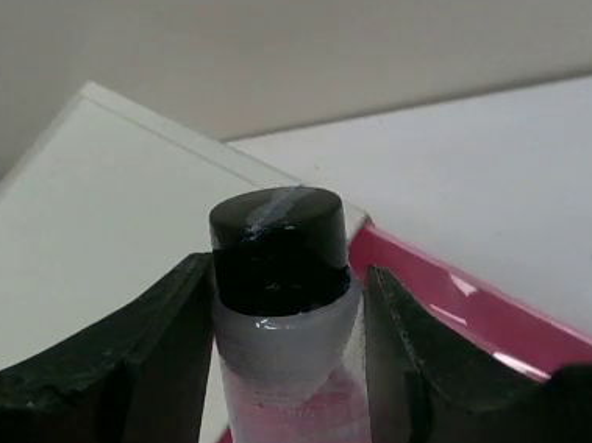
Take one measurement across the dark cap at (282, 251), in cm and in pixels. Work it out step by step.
Physical span ≈ 2.7 cm
Edge pixels: (215, 259), (345, 245)
Apparent span = √((345 - 215)² + (259 - 245)²) = 131 px
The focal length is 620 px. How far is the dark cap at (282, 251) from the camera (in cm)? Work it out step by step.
Distance = focal length × physical span / apparent span = 620 × 2.7 / 131 = 12.8 cm
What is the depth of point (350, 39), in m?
0.391
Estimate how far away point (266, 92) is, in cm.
43.5
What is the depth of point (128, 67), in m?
0.412
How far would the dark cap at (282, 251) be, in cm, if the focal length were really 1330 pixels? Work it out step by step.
Distance = focal length × physical span / apparent span = 1330 × 2.7 / 131 = 27.4 cm
